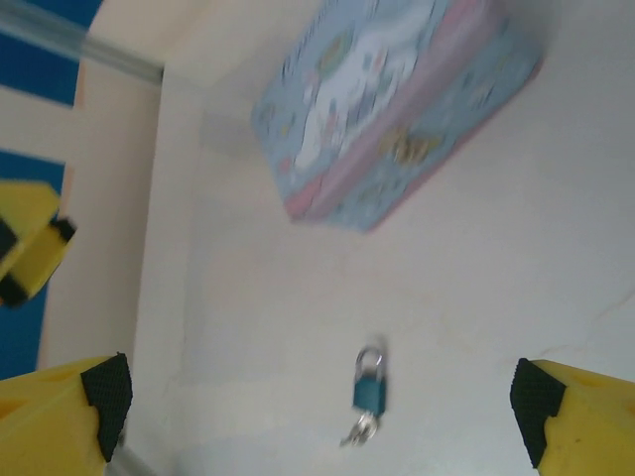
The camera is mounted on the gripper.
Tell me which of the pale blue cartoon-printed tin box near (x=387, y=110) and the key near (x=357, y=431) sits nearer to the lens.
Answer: The pale blue cartoon-printed tin box.
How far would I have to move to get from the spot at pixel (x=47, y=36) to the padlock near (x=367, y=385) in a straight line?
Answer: 32.0 in.
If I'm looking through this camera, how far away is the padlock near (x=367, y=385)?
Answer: 11.2 in.
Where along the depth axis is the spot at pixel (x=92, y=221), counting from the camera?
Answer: 28.4 in.
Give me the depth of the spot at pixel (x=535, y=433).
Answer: 3.4 in.
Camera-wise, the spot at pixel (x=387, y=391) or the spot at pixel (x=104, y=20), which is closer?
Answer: The spot at pixel (x=387, y=391).
